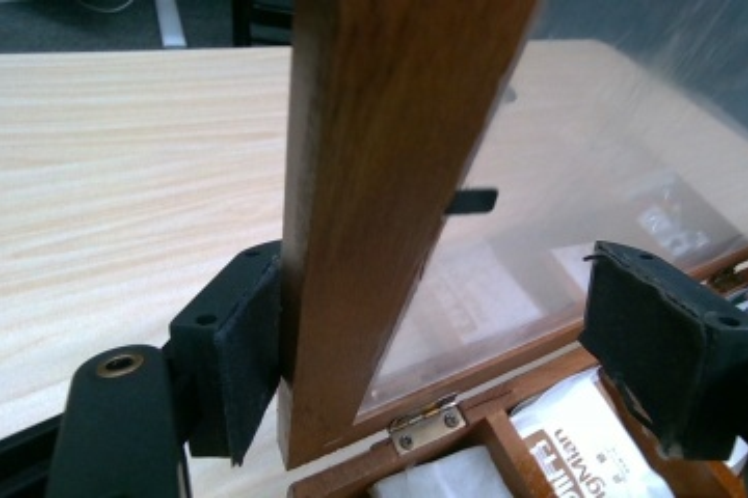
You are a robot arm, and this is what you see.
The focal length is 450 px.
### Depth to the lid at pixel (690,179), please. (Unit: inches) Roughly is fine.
approximately 4 in

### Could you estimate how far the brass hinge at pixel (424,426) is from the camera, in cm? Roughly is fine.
approximately 14 cm

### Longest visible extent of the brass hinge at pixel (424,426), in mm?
approximately 23 mm

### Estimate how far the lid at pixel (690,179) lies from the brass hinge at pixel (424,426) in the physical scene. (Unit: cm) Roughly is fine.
approximately 10 cm

